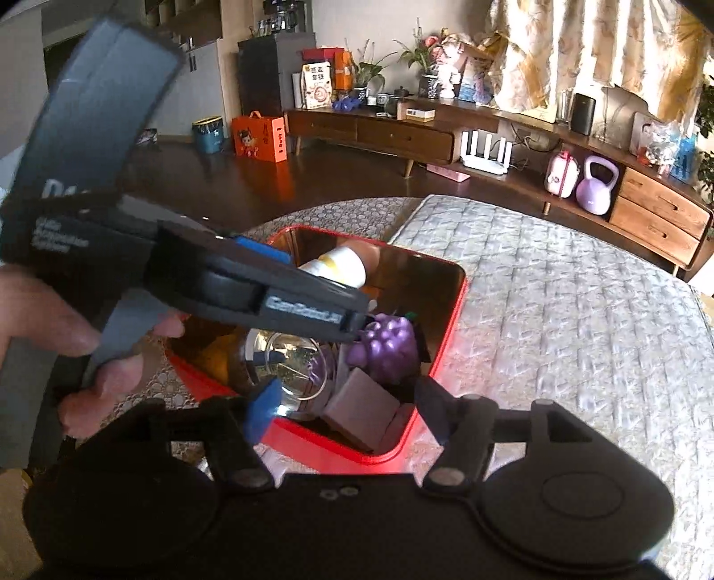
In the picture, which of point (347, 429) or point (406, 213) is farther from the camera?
point (406, 213)

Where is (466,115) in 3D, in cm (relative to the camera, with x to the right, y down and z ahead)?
(60.0, -98.2, 145.2)

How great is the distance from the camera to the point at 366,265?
0.32 meters

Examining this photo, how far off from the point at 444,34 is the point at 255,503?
2054 mm

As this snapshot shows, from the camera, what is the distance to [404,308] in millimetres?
315

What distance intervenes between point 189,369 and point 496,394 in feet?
0.77

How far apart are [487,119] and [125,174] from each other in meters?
3.01

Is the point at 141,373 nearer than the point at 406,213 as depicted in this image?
Yes

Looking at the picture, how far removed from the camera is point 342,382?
9.13 inches

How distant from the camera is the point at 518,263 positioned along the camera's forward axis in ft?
1.25

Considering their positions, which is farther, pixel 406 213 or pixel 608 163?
pixel 608 163

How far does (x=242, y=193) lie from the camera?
5.870 feet

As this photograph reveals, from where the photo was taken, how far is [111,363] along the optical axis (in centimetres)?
10.7

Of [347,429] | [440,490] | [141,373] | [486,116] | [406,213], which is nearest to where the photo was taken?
[440,490]

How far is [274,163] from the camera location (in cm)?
210.5

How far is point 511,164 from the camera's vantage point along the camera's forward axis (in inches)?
61.90

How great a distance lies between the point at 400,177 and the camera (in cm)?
183.2

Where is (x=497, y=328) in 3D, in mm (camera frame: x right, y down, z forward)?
(144, 23, 304)

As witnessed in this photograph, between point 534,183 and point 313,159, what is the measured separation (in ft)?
4.59

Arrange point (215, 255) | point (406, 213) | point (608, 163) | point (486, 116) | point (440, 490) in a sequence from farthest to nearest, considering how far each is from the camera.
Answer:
point (486, 116) → point (608, 163) → point (406, 213) → point (215, 255) → point (440, 490)

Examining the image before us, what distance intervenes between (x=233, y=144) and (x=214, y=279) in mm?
2783

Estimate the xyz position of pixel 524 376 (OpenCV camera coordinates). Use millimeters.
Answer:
(154, 63, 261)

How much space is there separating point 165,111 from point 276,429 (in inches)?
154.96
